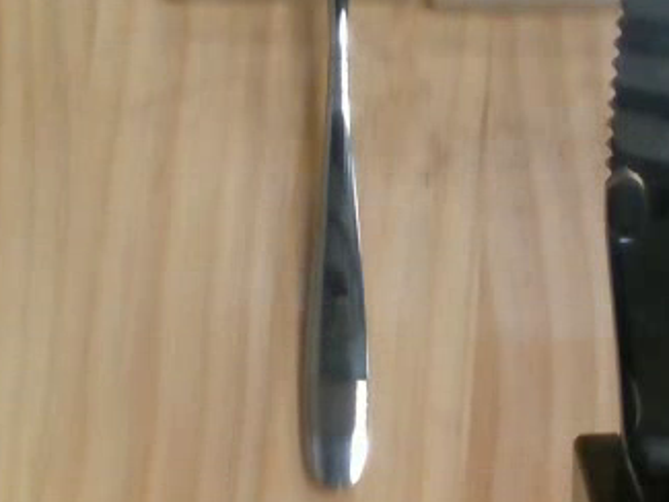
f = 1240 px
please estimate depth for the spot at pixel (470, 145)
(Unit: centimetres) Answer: 40.0 centimetres
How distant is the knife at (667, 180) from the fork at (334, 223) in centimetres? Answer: 22.3 centimetres
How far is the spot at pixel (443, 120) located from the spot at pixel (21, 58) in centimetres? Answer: 13.4 centimetres
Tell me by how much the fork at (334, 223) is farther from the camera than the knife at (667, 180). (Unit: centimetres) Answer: 21.9 centimetres
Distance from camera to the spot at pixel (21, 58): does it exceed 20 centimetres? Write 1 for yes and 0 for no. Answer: 1
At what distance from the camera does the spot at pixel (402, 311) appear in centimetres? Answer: 38.6 centimetres
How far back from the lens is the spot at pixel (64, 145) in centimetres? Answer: 39.7 centimetres
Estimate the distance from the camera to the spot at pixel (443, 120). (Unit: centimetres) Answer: 40.2 centimetres
